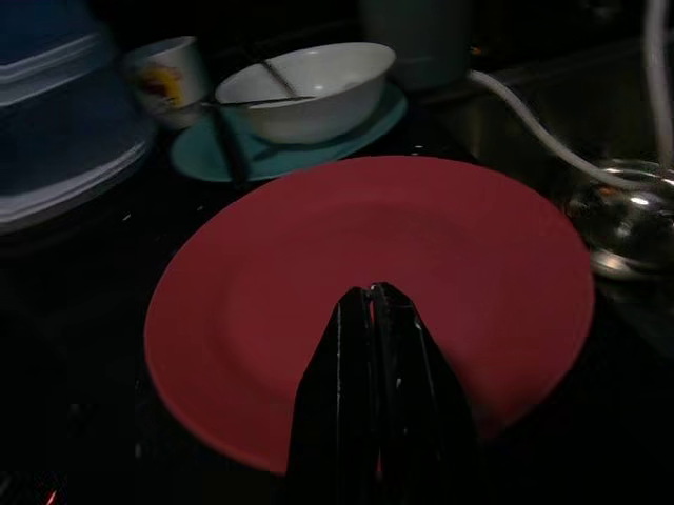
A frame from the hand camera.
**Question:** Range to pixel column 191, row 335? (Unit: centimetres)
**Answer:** approximately 20.8 cm

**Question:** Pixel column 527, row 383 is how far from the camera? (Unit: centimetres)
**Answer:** approximately 15.1 cm

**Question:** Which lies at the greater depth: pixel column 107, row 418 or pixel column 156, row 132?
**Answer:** pixel column 156, row 132

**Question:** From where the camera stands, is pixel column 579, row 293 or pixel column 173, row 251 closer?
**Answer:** pixel column 579, row 293

